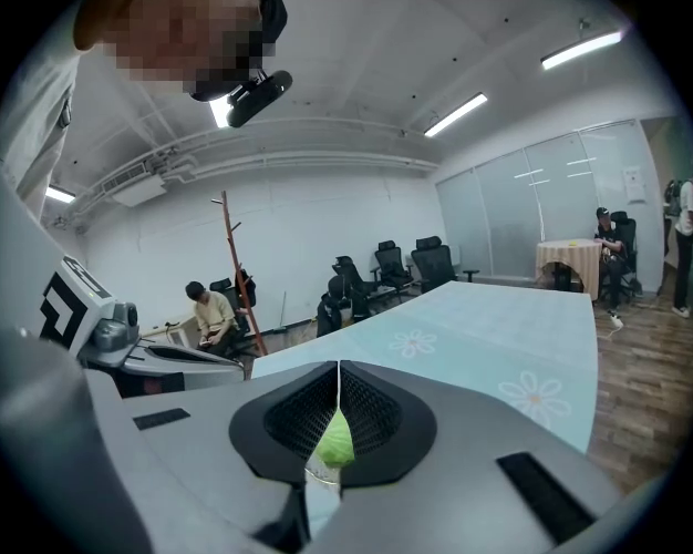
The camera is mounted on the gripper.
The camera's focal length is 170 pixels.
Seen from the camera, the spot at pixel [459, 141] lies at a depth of 2.43 m.
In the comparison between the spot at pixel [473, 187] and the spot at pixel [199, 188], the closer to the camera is the spot at pixel [199, 188].
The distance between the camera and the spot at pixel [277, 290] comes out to 2.52 m.
